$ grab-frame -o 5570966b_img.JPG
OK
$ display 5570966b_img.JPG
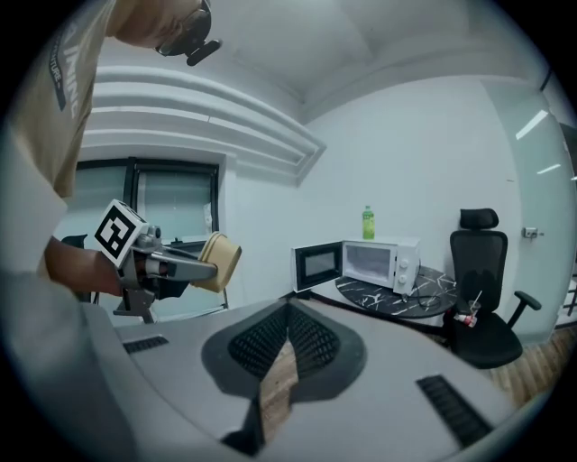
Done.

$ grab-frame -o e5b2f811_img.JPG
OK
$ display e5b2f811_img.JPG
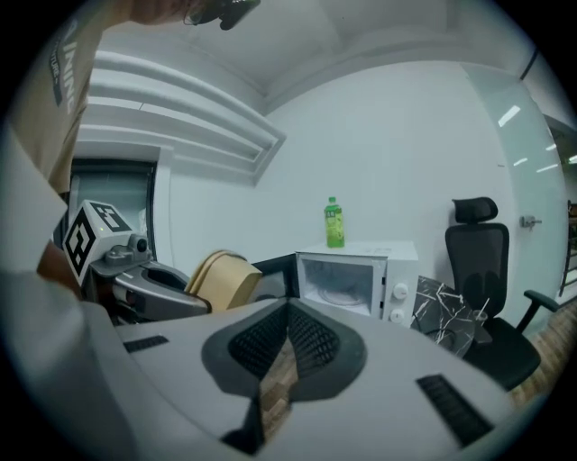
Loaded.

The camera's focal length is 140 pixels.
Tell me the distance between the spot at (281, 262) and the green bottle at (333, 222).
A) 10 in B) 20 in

A)

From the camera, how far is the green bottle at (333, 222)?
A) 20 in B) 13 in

A)

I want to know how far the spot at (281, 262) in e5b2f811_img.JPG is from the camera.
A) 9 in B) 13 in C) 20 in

C)

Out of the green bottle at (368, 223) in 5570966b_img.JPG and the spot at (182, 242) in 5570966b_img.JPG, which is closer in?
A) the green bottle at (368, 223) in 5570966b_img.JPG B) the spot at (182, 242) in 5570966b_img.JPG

A)

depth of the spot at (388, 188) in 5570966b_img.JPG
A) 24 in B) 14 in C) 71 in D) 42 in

D)

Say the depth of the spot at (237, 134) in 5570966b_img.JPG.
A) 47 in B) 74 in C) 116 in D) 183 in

A)

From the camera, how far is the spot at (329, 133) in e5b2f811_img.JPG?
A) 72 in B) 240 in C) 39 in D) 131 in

C)

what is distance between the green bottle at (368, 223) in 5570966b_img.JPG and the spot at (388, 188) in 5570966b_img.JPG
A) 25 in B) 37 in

A)

